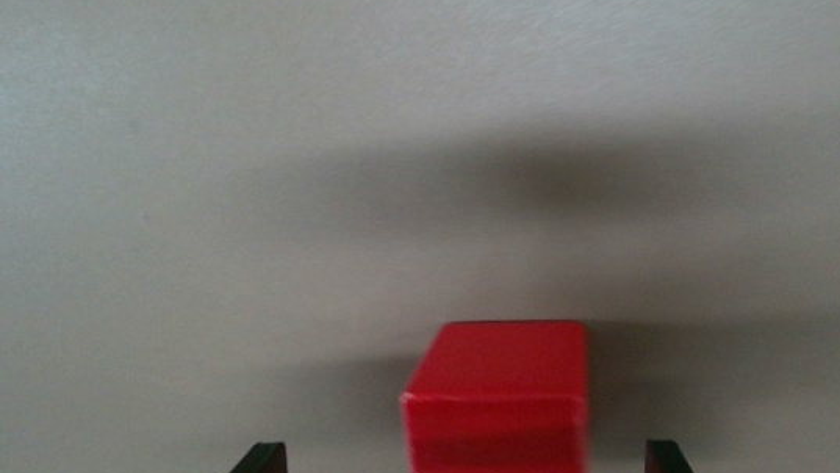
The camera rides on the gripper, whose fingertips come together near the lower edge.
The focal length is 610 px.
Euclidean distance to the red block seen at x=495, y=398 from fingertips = 2 cm.
